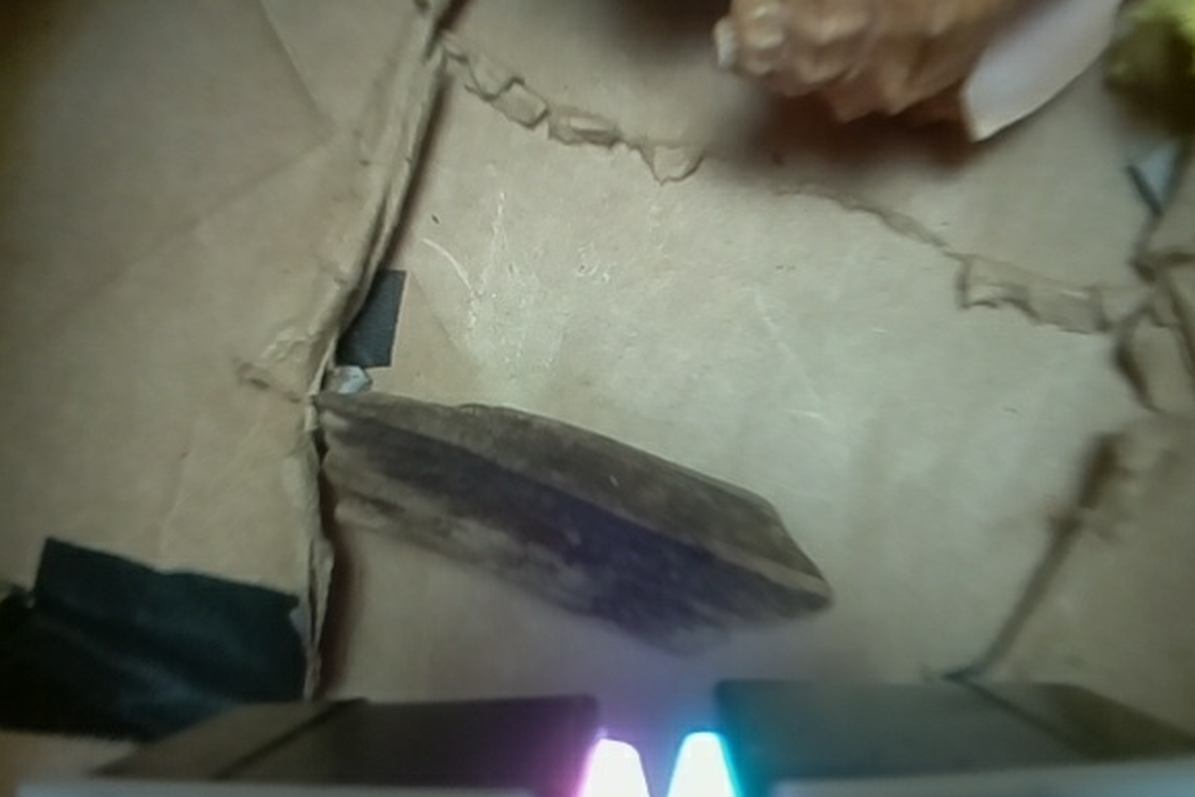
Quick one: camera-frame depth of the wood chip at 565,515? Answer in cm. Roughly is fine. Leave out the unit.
9
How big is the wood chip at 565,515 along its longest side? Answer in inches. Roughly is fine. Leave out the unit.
3
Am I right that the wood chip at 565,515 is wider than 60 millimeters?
no
